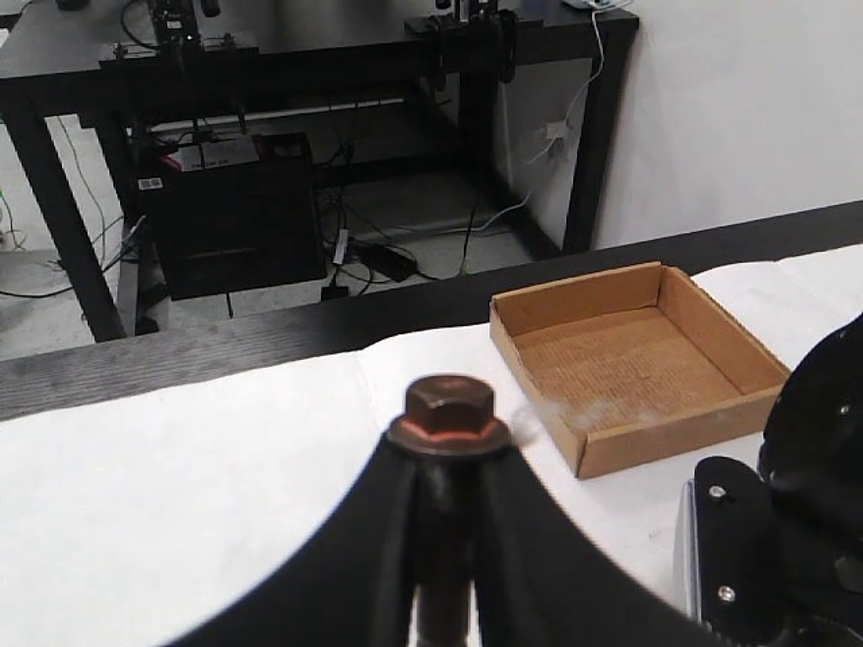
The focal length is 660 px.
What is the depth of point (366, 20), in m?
1.342
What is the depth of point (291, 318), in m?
0.567
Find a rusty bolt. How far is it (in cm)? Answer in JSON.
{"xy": [447, 410], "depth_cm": 10.9}
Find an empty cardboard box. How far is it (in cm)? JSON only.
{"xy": [634, 359], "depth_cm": 51.4}
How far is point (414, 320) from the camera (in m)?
0.563
